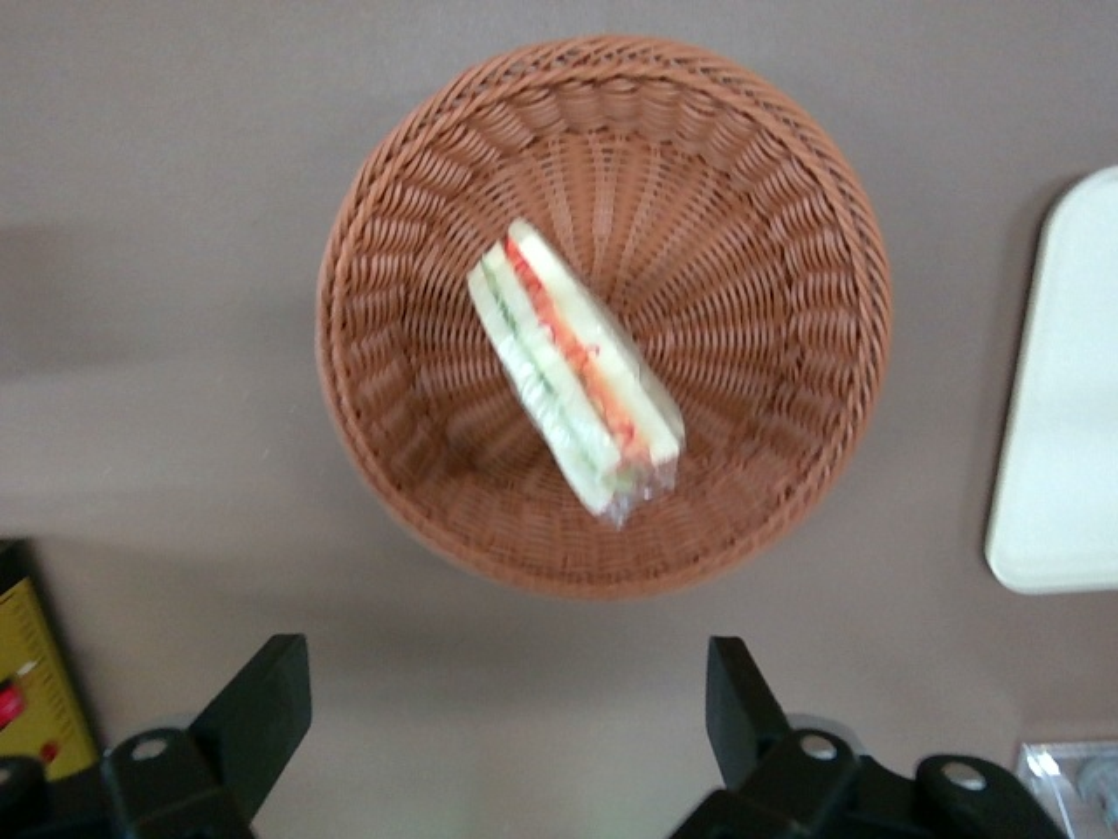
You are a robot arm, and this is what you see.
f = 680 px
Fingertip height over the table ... 10.2in
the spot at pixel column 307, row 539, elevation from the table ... 0.0in
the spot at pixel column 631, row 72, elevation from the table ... 2.4in
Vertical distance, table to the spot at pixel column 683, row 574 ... 2.1in
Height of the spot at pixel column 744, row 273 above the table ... 0.6in
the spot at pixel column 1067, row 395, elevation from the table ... 0.0in
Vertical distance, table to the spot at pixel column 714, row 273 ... 0.7in
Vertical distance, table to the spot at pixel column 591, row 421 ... 4.4in
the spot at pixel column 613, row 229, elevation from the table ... 0.7in
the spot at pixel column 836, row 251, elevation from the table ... 2.0in
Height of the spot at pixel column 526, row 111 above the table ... 1.5in
